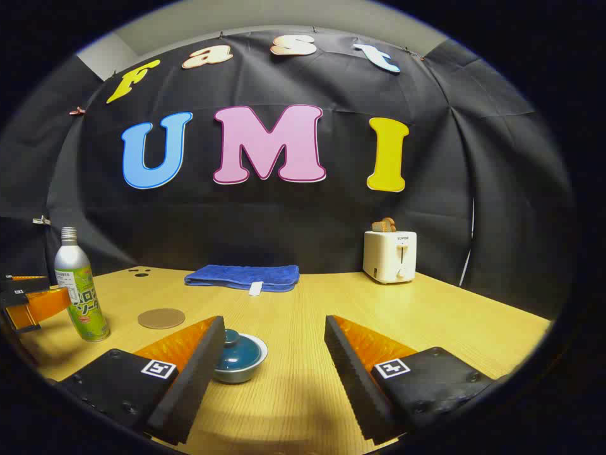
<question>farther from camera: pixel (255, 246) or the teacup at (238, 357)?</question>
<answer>pixel (255, 246)</answer>
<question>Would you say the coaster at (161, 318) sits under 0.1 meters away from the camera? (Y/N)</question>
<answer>N</answer>
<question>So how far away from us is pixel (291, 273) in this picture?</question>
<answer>around 64.7 centimeters</answer>
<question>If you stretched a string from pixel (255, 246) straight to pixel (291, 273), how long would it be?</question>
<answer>around 17.1 centimeters</answer>
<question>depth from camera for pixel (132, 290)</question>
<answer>around 39.6 centimeters</answer>
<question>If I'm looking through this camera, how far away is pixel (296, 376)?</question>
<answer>around 17.6 centimeters</answer>
